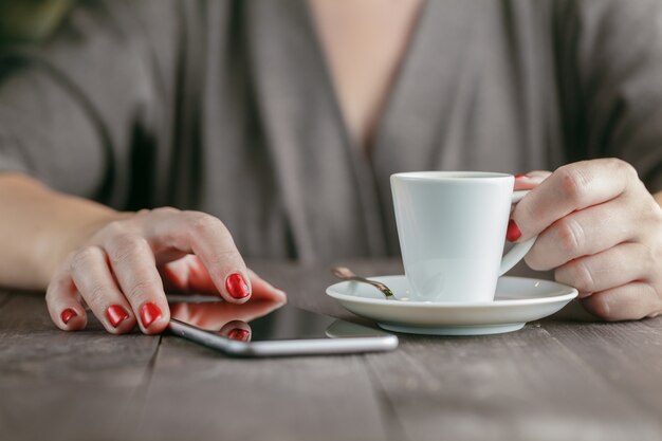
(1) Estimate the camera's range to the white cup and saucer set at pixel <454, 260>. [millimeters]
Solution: 759
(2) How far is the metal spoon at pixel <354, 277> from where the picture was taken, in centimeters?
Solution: 83.0
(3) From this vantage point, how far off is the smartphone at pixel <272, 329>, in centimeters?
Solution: 71.5
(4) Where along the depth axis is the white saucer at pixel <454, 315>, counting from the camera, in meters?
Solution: 0.709
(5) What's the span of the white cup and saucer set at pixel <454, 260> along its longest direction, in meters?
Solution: 0.140
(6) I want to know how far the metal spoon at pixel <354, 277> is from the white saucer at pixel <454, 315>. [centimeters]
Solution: 13.2
